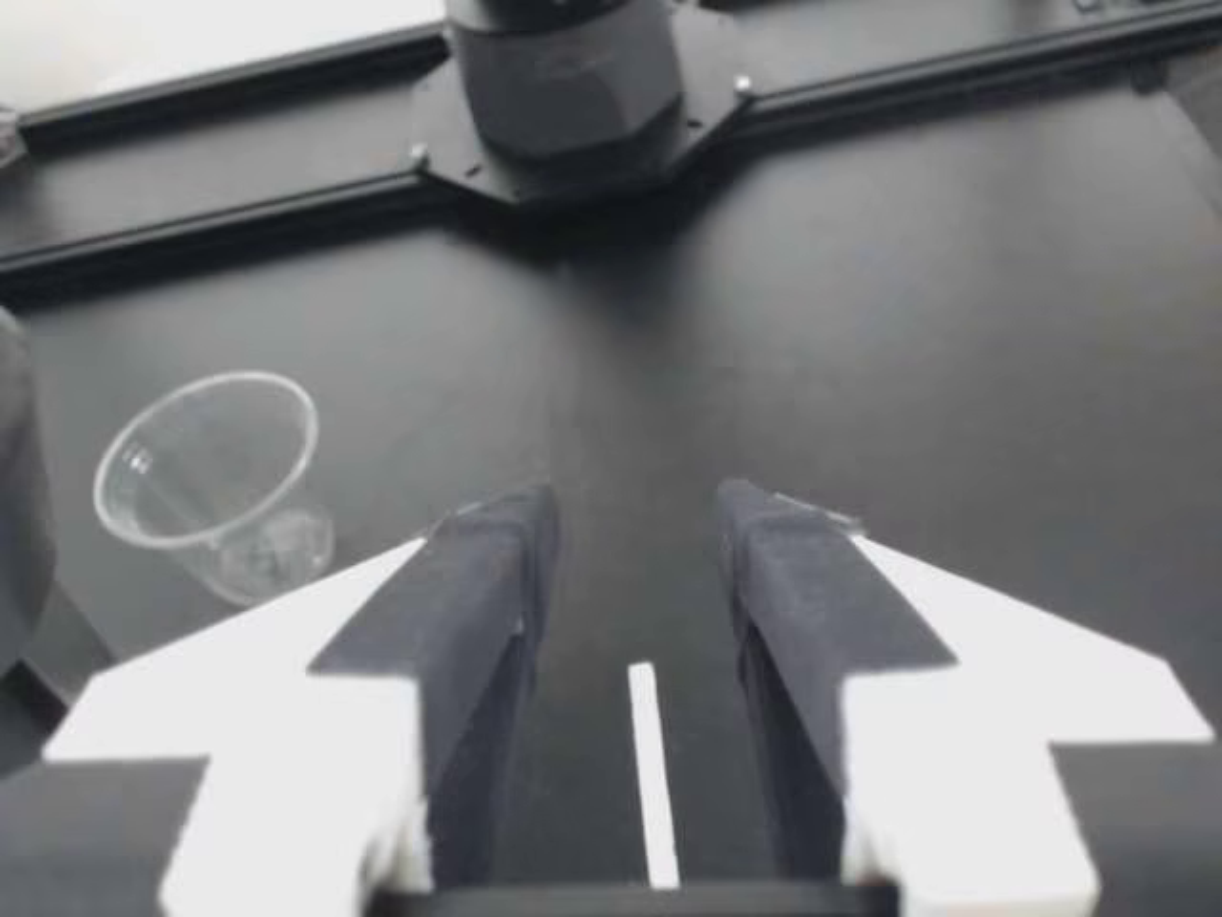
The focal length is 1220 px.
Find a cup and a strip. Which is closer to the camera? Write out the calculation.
Cup: pixel (209, 476), depth ≈ 54.2 cm
Strip: pixel (652, 784), depth ≈ 43.7 cm
Comparison: 43.7 < 54.2
Closer to the camera: strip
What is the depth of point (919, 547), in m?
0.48
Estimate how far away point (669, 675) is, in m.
0.47
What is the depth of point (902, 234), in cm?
59.7
